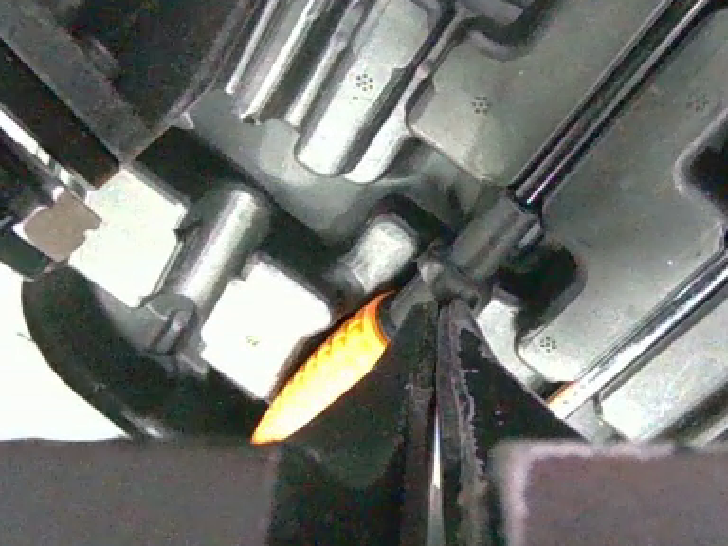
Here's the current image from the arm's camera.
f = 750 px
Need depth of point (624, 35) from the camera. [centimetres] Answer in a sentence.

The distance from the camera to point (624, 35) is 9.4 cm.

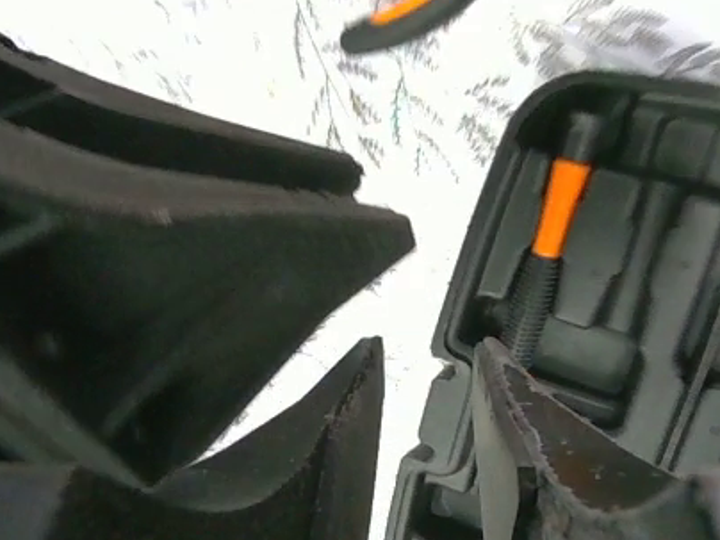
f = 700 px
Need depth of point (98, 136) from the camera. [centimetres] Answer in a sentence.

The distance from the camera to point (98, 136) is 13.6 cm.

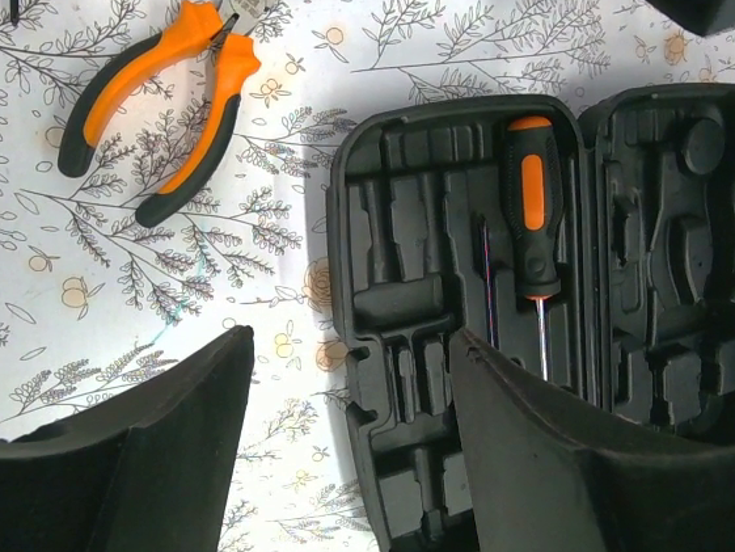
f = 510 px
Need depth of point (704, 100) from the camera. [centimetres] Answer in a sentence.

The distance from the camera to point (704, 100) is 31.8 cm.

